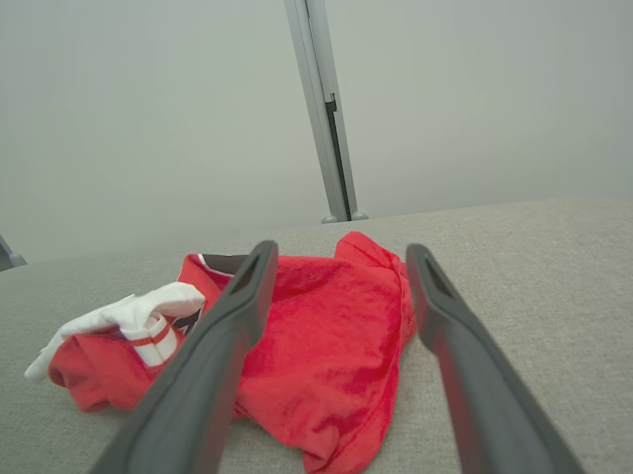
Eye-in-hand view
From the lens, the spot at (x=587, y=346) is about 199 millimeters away.
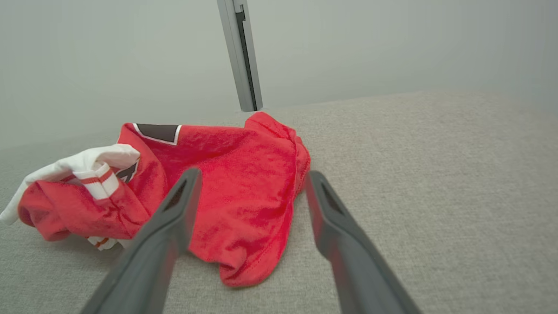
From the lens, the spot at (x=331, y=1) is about 597 millimeters away.
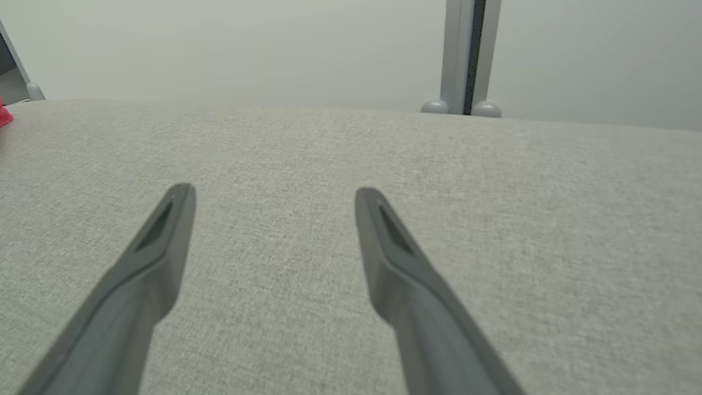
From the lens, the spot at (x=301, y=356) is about 173 millimeters away.
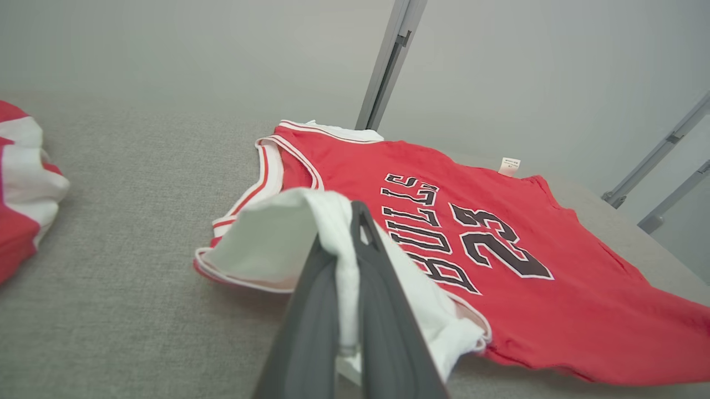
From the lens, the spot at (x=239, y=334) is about 156 millimeters away.
